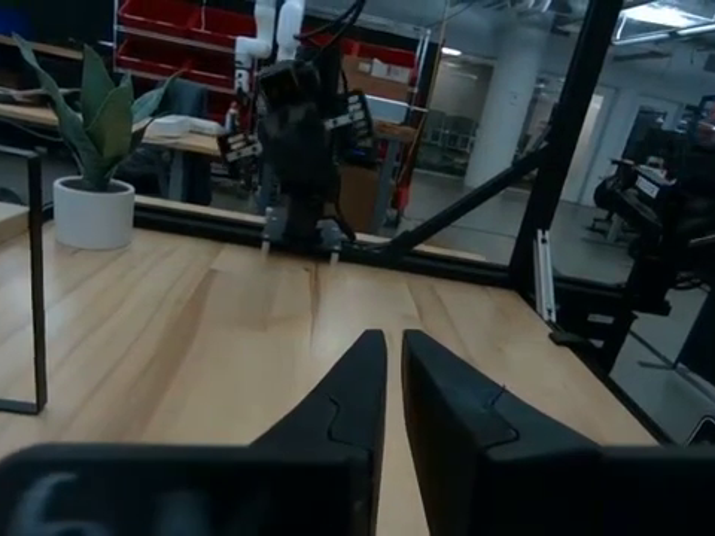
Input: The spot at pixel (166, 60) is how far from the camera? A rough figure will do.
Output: ~391 cm
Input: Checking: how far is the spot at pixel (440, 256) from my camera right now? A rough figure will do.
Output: ~83 cm
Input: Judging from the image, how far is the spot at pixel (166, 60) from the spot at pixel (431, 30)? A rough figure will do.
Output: ~227 cm
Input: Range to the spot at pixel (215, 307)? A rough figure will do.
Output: ~54 cm
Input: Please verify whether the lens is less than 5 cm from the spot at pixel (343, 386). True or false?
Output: false
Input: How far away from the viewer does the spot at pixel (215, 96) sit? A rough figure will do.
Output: ~361 cm
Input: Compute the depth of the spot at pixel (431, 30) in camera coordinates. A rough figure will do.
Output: ~425 cm
